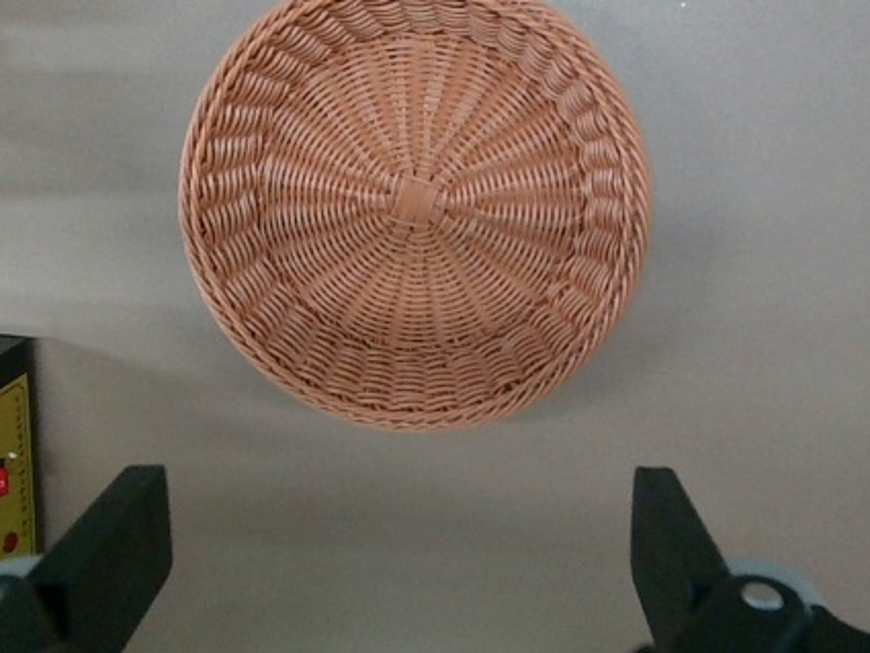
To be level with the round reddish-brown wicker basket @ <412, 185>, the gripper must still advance 38 cm.
